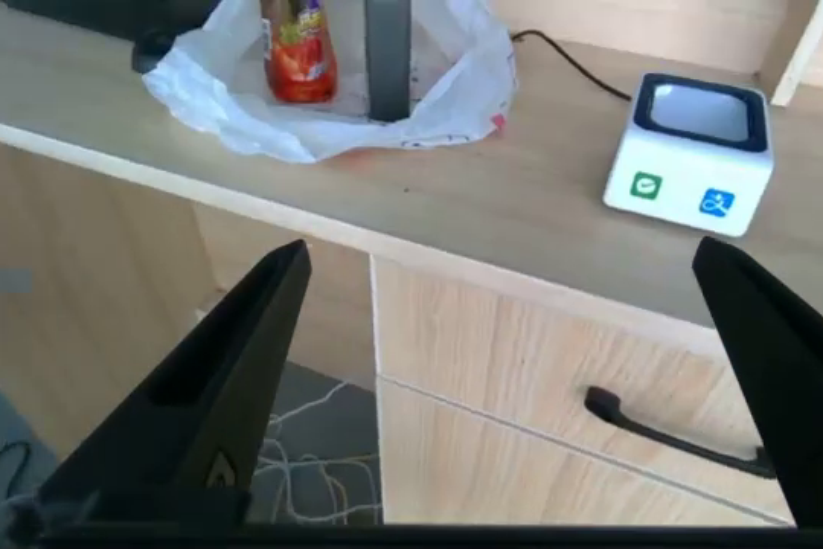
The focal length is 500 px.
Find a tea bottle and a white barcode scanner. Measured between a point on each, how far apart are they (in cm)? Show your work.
Tea bottle: at (297, 44), depth ~ 40.7 cm
White barcode scanner: at (692, 153), depth ~ 30.7 cm
Offset across the image ~ 30.1 cm
Depth offset = 40.7 - 30.7 = 10.0 cm
Total distance = sqrt(offset across the image**2 + depth offset**2) = sqrt(30.1**2 + 10.0**2) = 31.7 cm
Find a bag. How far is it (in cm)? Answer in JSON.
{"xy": [439, 113], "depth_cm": 35.8}
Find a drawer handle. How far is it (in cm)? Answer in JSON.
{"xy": [671, 435], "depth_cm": 33.8}
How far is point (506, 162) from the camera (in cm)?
38.6
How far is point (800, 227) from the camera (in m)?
0.356
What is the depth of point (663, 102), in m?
0.350
